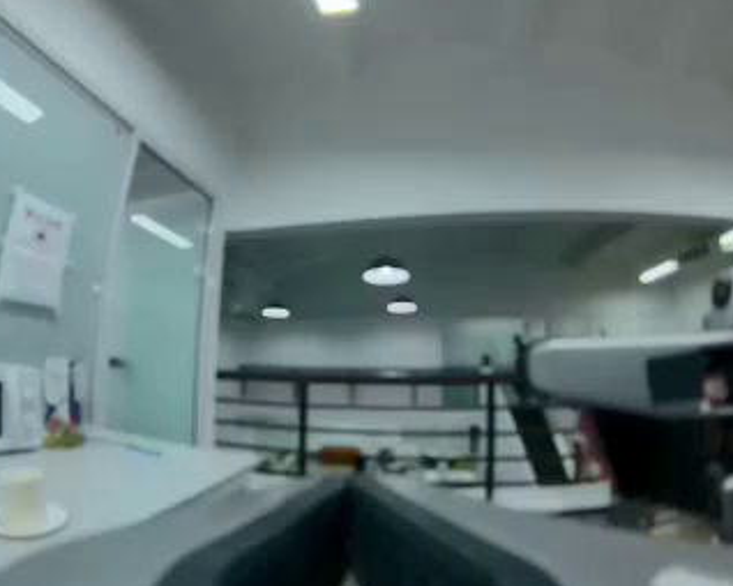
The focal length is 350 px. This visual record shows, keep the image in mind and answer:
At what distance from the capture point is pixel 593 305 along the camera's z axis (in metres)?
6.359

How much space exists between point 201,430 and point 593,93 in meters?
4.017

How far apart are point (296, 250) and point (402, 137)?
4.188 metres

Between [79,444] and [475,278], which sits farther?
[475,278]

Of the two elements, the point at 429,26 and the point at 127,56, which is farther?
the point at 429,26

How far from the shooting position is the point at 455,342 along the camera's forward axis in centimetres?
666.9

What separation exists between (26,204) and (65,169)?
11.17 inches

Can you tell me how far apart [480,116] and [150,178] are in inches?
94.69

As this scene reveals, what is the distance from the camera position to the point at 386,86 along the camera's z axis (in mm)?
2723

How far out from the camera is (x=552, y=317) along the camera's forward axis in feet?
21.190

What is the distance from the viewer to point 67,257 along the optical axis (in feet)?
4.214

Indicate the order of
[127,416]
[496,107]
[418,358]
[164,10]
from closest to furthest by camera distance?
[164,10] → [127,416] → [496,107] → [418,358]

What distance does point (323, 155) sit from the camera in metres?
2.670

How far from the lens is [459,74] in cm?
262.3

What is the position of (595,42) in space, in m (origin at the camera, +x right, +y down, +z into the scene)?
(2.102, -2.278, 2.495)

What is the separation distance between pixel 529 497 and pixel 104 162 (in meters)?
3.422

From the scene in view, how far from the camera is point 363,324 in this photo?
22.763 ft

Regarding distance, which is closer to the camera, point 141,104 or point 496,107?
point 141,104

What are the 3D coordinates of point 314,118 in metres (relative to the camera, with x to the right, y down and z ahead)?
(-0.427, -1.488, 2.776)

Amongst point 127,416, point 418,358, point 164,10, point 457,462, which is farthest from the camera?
point 418,358

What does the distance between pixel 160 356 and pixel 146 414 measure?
0.451 m

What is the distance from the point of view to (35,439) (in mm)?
732

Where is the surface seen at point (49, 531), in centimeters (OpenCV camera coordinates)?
(-50.6, 38.3, 36.1)
